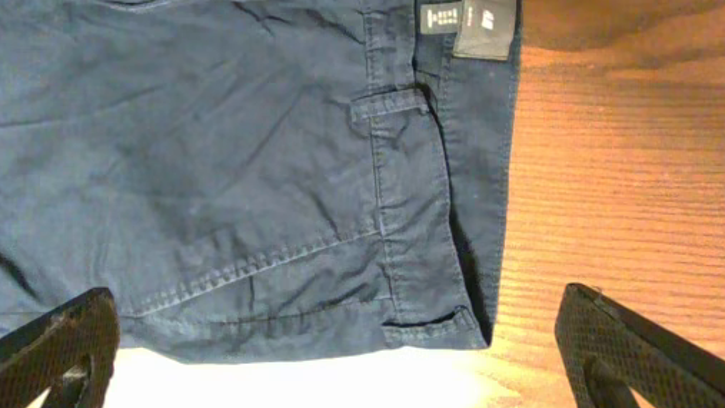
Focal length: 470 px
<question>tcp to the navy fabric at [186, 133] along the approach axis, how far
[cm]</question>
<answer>20.2 cm</answer>
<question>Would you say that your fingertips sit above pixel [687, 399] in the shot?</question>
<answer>yes</answer>
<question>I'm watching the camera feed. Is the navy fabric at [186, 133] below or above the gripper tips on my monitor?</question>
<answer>above</answer>
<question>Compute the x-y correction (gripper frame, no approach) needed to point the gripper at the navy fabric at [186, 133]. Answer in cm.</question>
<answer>9.5 cm to the left, then 3.9 cm down</answer>
